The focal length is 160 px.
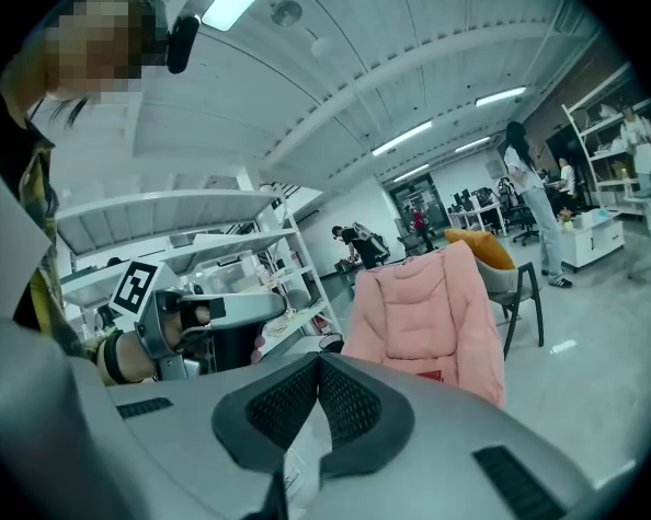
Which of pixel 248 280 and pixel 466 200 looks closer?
pixel 248 280

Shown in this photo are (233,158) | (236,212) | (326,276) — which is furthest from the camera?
(326,276)

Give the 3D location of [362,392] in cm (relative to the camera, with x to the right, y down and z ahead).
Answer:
(1.7, 6.0, 6.2)

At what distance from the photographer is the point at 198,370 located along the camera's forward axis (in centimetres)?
12.3

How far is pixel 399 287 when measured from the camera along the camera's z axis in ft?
2.752

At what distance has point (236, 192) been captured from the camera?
1.283 meters

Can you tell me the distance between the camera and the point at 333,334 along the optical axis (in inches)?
59.86

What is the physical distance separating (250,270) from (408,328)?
1100 mm

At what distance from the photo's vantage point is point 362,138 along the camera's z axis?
2.841 meters

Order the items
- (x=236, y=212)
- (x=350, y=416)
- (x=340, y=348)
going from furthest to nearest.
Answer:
(x=236, y=212) → (x=340, y=348) → (x=350, y=416)

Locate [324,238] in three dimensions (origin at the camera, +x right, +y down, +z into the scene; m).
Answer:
(-0.017, -0.735, 5.520)

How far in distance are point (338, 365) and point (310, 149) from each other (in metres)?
3.314

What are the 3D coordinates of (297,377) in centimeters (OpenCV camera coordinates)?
(-1.5, 6.3, 7.6)

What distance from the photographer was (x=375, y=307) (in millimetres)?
866

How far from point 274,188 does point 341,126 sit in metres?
1.745

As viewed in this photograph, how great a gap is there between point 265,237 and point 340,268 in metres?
4.157

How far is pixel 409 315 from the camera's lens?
78.2cm

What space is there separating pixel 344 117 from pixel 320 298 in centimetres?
268.0

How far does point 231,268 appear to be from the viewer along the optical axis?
105.0cm

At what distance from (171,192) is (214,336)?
126.5cm

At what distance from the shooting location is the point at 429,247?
428.7cm

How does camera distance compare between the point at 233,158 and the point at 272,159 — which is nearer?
the point at 233,158
